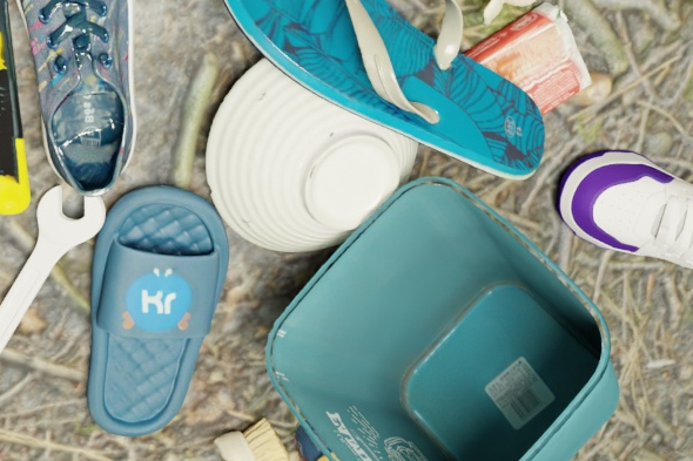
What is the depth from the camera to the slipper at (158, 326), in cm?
81.6
